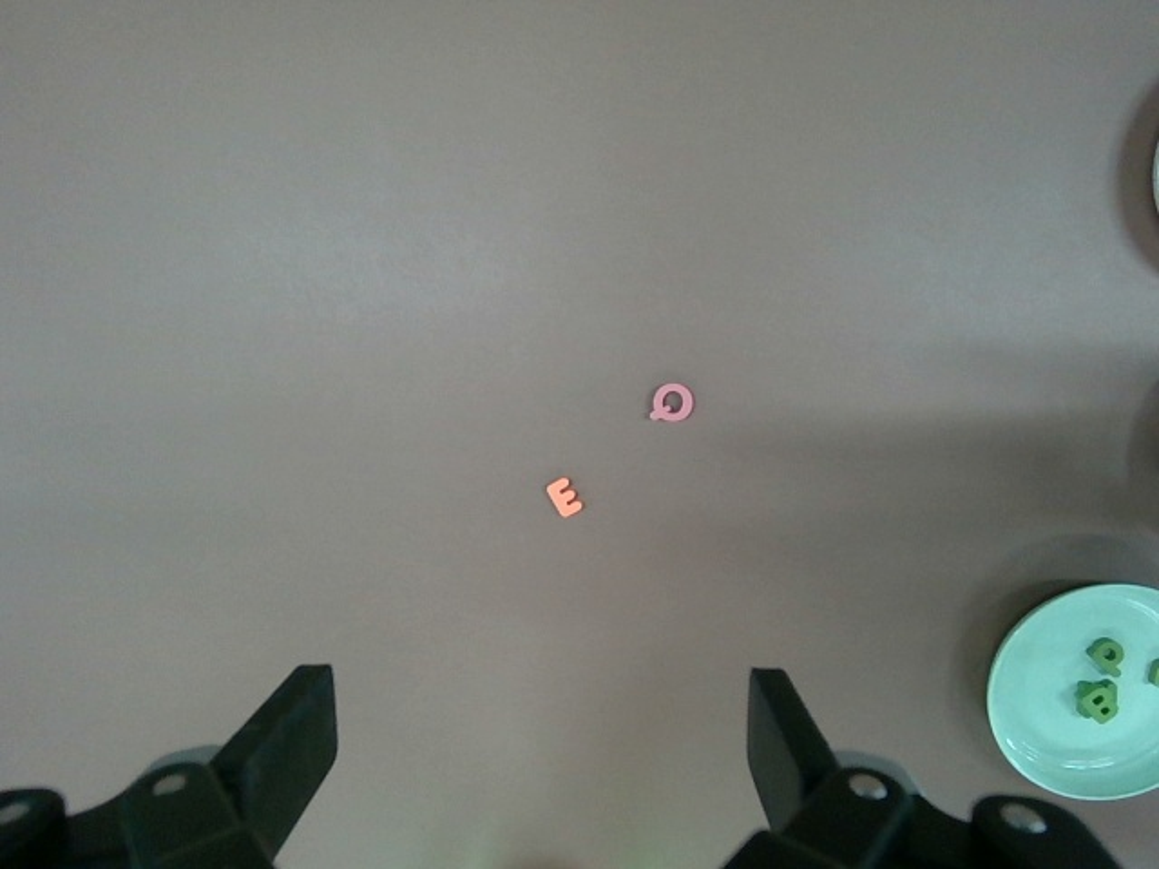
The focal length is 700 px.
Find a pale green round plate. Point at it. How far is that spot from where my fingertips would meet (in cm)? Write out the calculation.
Where the fingertips would meet: pixel (541, 707), depth ≈ 16.4 cm
Pale green round plate: pixel (1080, 759), depth ≈ 62.9 cm
Ahead = object depth - fingertip depth = 62.9 - 16.4 = 46.5 cm
Right of the fingertips ≈ 45.8 cm
Down from the fingertips ≈ 22.5 cm
Total distance = √(ahead² + right² + down²) = √(46.5² + 45.8² + 22.5²) = 69.0 cm
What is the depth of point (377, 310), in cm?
60.1
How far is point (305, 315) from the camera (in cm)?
60.4
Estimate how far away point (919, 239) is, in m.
0.57
